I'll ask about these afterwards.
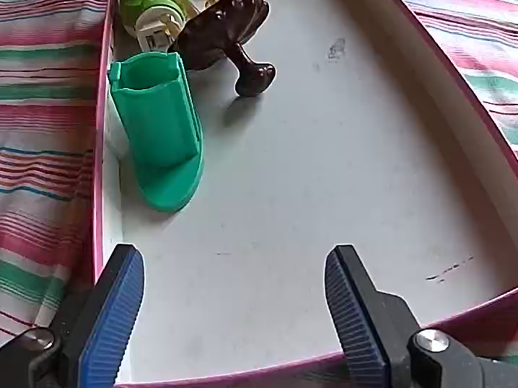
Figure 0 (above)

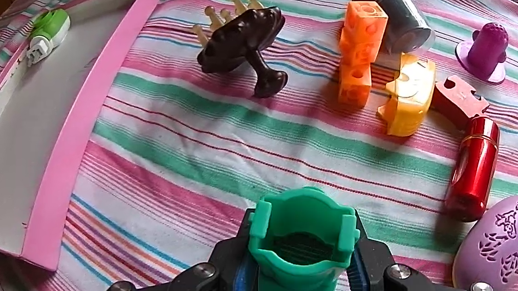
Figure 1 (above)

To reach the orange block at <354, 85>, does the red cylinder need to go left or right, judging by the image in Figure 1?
left
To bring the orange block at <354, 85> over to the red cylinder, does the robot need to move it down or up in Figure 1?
down
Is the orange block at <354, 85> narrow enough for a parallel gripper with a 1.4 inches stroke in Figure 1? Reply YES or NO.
YES
